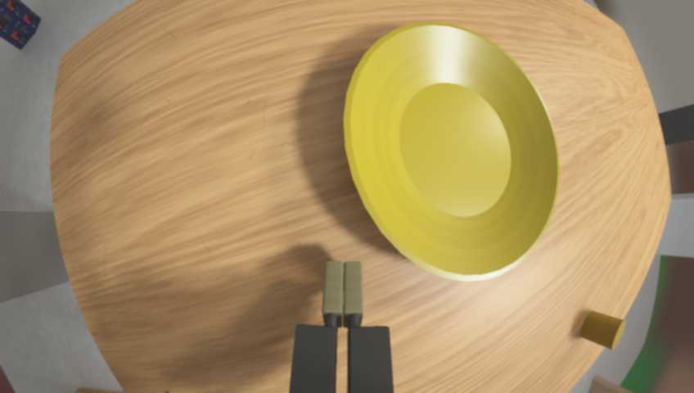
* **the cylinder side relative to gripper (left/right):** right
* **L/R of the plate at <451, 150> w.r.t. gripper:** right
* **fingertips → the point at <411, 0> (m):** 0.19
* **the point at <437, 48> horizontal side vs hand:** right
* **fingertips → the point at <539, 113> (m):** 0.17
* **forward gap from the gripper tips along the gripper's axis to the plate (m):** 0.06
